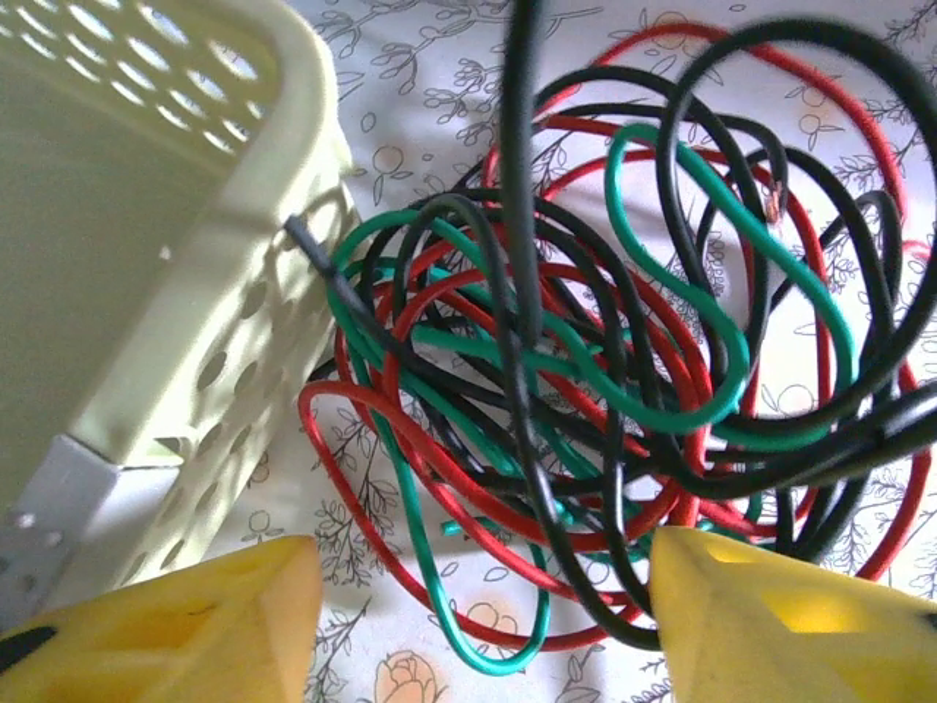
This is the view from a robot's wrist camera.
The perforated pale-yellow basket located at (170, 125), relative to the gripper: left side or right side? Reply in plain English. In the photo, the perforated pale-yellow basket located at (170, 125) is found to the left of the gripper.
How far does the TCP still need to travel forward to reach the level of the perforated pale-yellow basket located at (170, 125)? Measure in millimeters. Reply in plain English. Measured along the approach axis, the fingertips are short of the perforated pale-yellow basket located at (170, 125) by 97 mm.
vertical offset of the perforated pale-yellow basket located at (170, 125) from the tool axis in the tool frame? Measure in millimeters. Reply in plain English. The up/down move of the end effector in its own frame that lines it up with the perforated pale-yellow basket located at (170, 125) is 60 mm up.
